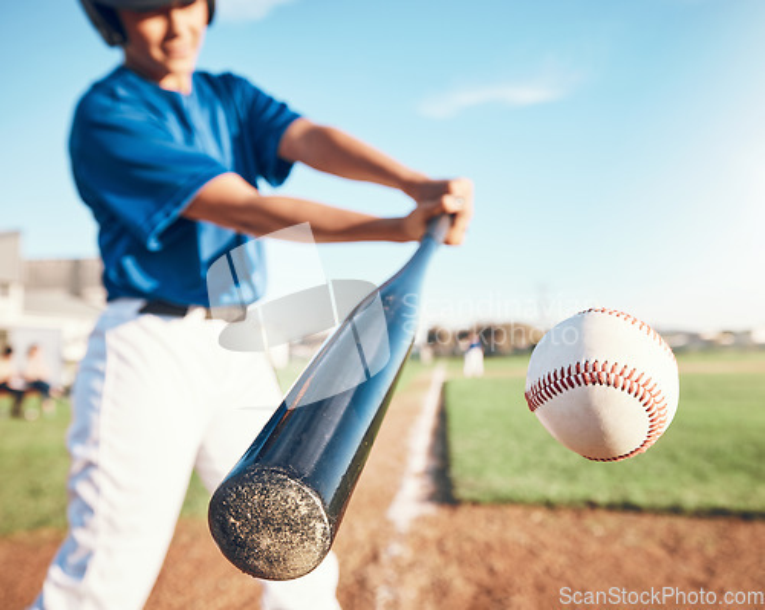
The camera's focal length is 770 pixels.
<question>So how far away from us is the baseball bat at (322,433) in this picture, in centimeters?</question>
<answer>Approx. 71.9 centimeters</answer>
